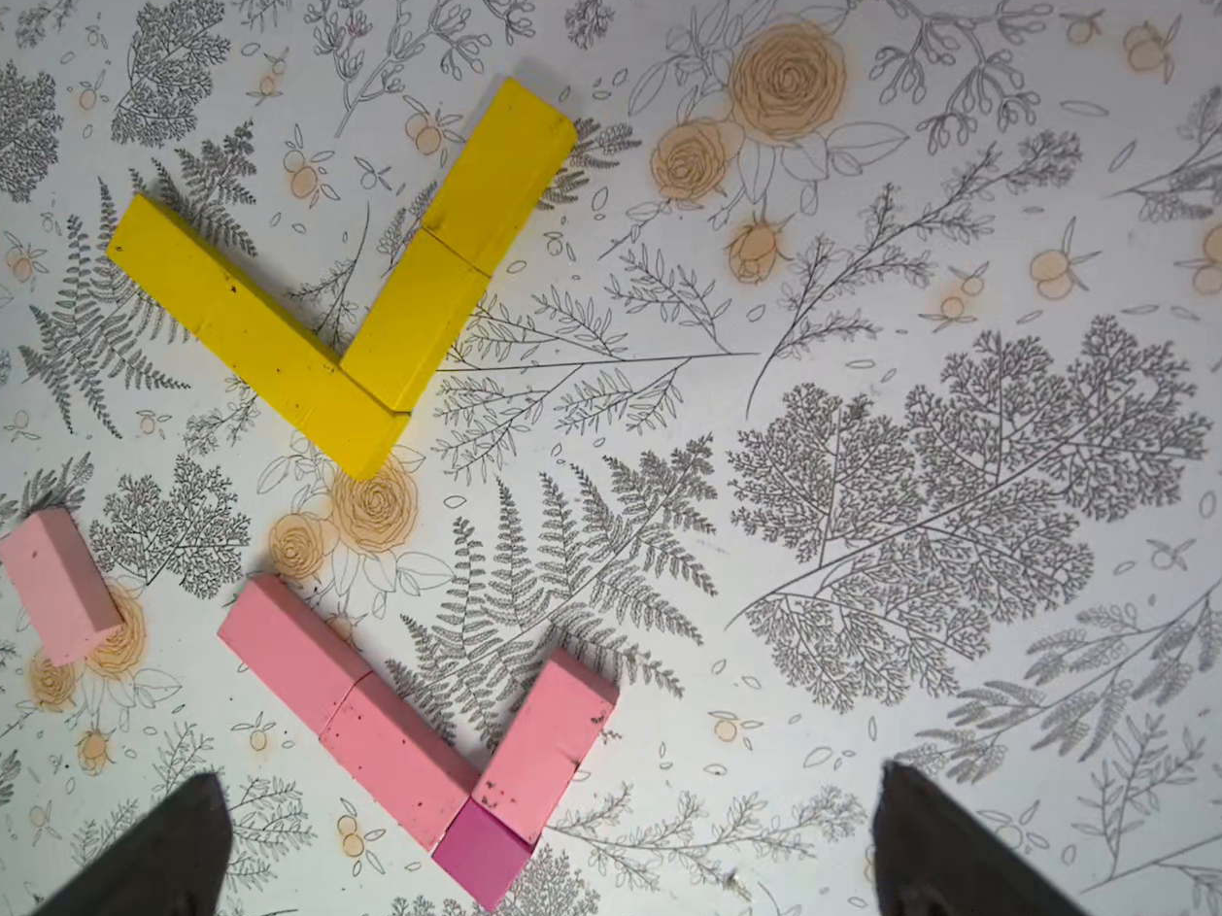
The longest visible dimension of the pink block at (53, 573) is 6 cm.
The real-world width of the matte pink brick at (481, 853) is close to 3 cm.
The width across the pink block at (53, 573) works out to 4 cm.
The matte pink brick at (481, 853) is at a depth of 25 cm.
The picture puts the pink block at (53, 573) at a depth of 30 cm.
